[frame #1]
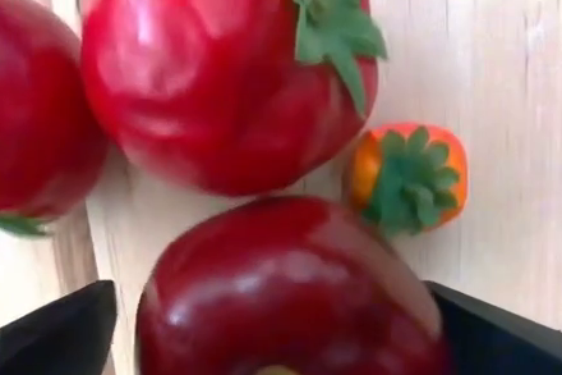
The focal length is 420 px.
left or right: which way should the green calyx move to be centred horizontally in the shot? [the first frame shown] left
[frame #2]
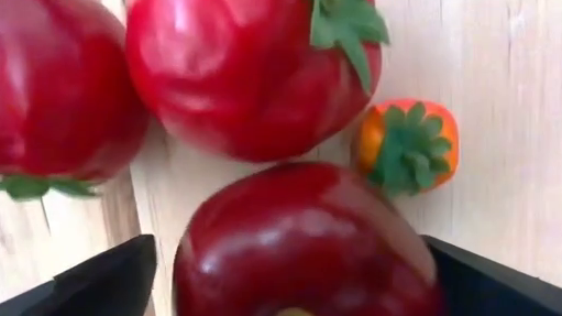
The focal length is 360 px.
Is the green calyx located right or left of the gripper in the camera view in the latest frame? right
